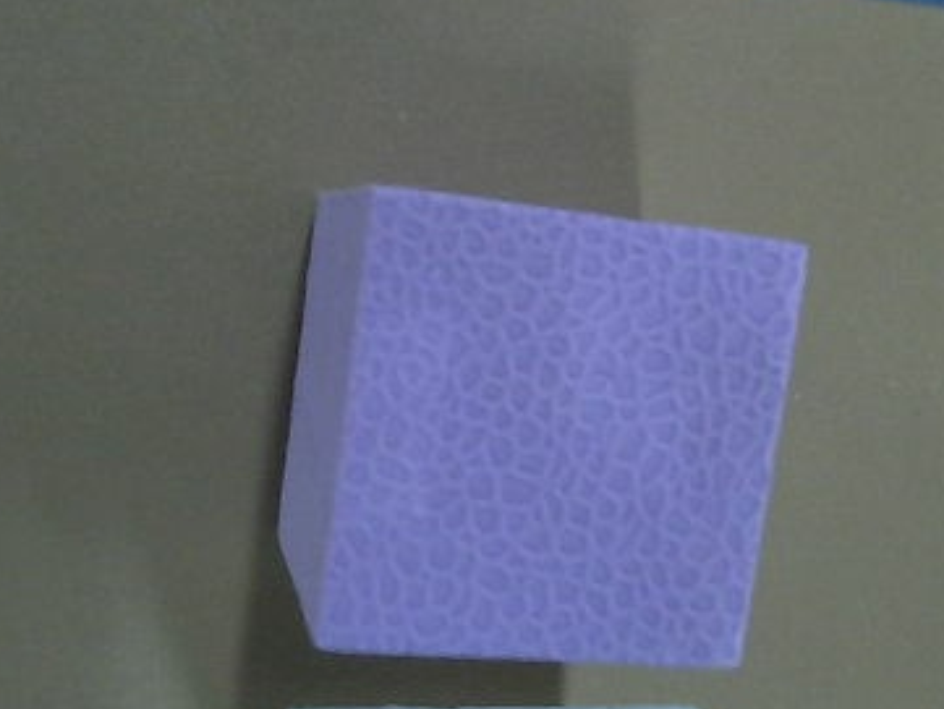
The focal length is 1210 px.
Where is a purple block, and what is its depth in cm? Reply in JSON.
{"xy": [537, 406], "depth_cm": 15.7}
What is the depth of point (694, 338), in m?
0.16
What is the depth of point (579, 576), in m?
0.16
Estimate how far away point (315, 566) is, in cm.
16.2
